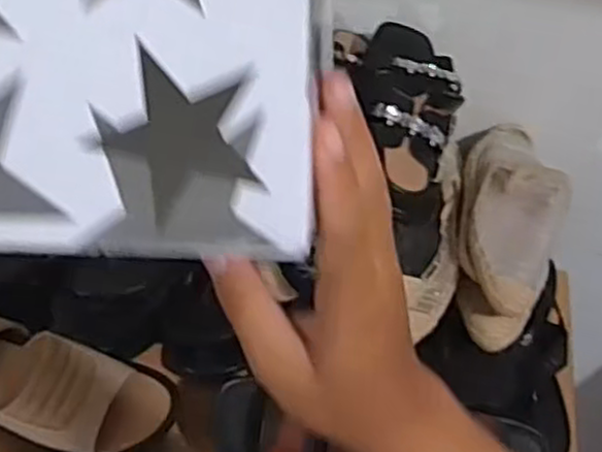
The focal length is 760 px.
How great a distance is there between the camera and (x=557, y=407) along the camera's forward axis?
32.87 inches

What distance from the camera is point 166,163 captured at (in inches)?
8.92

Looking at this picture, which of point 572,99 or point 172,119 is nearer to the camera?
point 172,119

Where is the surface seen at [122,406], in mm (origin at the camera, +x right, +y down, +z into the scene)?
(-173, 174, 769)

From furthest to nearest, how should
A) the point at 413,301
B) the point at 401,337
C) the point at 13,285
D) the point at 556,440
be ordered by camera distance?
the point at 13,285 > the point at 556,440 > the point at 413,301 > the point at 401,337

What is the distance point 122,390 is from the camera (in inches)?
30.32

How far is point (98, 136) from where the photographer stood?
22.7 cm

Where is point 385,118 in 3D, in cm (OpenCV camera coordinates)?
(8.3, -10.6, 73.6)

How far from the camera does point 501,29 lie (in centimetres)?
97.5

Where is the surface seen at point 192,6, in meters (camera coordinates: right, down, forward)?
(-0.031, -0.064, 0.218)

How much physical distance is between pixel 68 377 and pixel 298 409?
53.0cm

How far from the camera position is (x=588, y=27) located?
0.914 metres

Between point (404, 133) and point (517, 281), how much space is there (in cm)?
17.8

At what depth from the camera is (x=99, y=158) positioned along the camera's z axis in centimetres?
22.7

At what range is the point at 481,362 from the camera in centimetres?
82.5

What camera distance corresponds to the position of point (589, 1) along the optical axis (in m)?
0.898

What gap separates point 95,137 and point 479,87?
2.856ft

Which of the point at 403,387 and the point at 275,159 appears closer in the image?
the point at 275,159

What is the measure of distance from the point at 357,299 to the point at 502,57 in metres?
0.806

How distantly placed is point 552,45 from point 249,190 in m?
0.830

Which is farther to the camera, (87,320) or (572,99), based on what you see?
(572,99)

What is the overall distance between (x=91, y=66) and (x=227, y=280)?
0.101m

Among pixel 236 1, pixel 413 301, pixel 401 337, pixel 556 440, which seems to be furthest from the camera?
pixel 556 440
